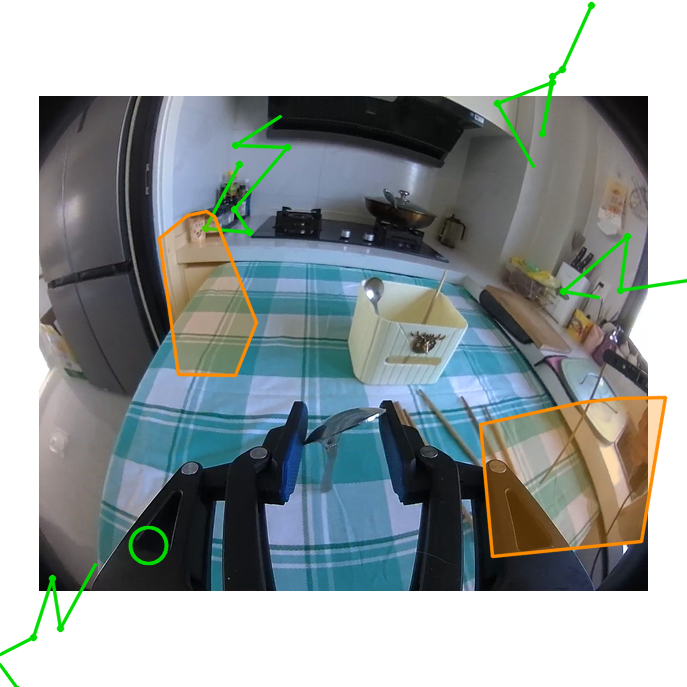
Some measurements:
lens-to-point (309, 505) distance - 22.0 centimeters
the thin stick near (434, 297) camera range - 39.7 centimeters
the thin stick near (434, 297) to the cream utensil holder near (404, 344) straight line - 14.0 centimeters
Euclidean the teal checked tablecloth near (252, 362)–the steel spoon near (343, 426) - 29.2 centimeters
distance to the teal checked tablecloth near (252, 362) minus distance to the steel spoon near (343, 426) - 25.2 centimeters
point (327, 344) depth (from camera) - 43.6 centimeters
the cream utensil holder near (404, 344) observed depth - 32.0 centimeters
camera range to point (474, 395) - 38.6 centimeters
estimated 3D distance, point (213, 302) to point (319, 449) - 40.9 centimeters
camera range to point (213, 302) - 48.1 centimeters
